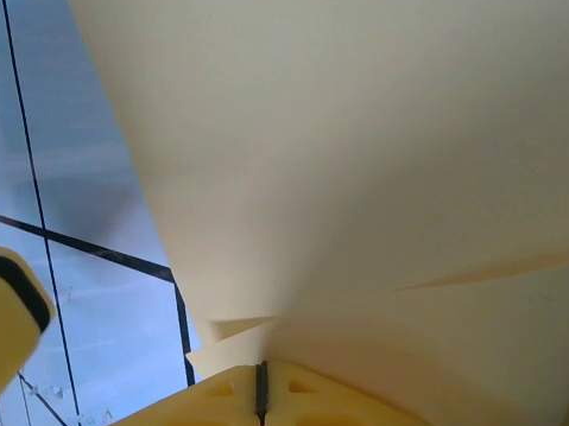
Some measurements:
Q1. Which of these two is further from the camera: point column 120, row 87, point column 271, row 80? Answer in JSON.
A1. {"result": "point column 120, row 87"}

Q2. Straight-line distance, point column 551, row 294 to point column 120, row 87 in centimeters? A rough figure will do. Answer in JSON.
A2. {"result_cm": 10}

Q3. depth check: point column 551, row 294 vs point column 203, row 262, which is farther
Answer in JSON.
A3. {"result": "point column 203, row 262"}

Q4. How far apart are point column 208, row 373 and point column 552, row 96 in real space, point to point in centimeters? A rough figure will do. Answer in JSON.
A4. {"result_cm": 9}

